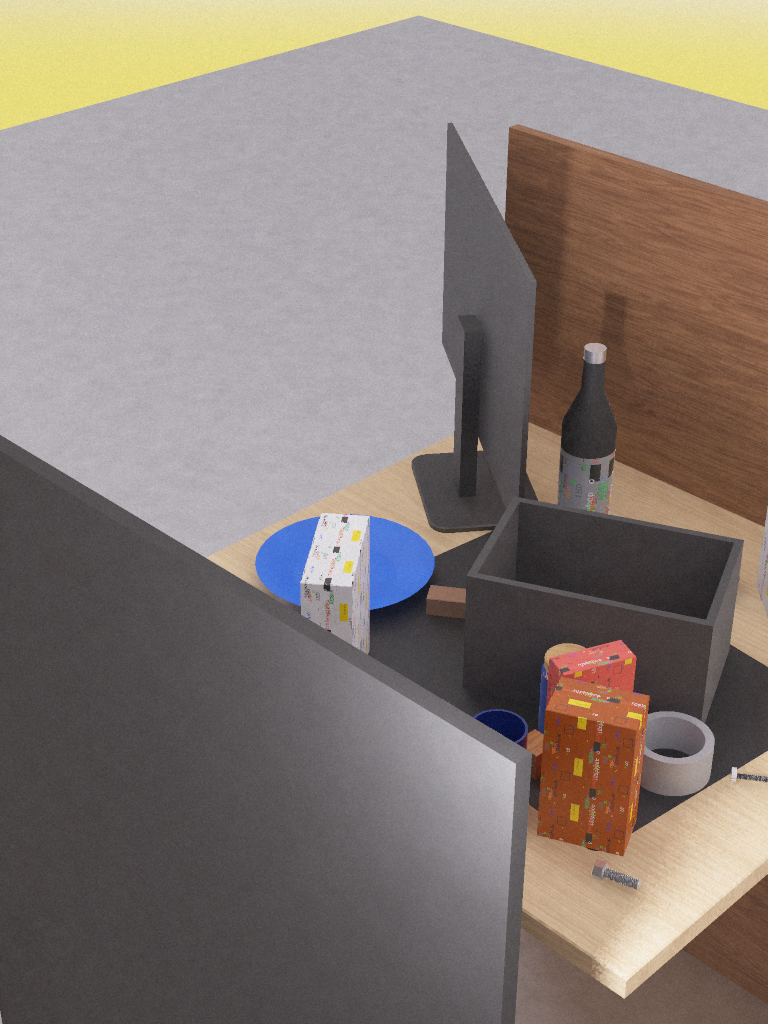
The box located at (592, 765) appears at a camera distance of 184 cm.
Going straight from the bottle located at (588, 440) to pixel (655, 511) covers 24 cm.
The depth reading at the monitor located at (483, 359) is 240 cm.
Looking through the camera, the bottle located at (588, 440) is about 233 cm away.
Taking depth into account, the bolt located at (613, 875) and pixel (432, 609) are 54 cm apart.
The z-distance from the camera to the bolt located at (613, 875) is 184 cm.
